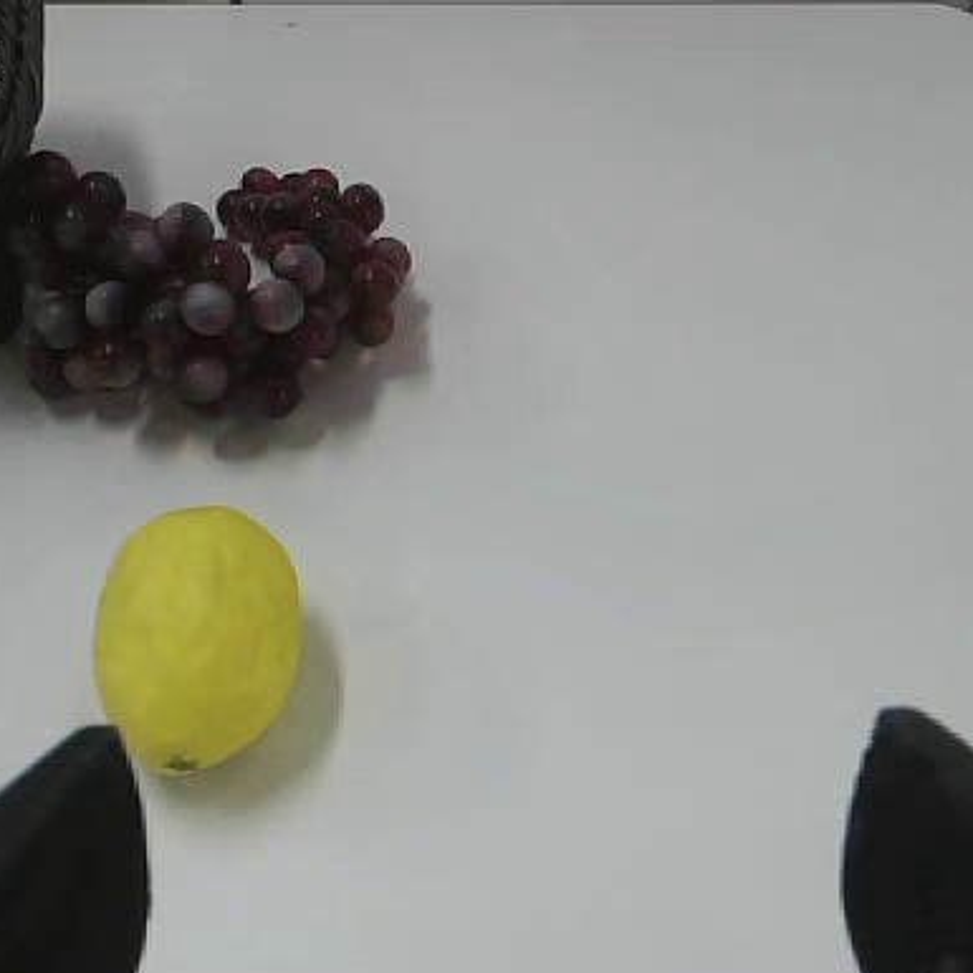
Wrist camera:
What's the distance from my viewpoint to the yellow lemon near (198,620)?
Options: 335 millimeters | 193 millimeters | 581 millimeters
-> 335 millimeters
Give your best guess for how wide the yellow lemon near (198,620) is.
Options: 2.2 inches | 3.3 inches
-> 2.2 inches
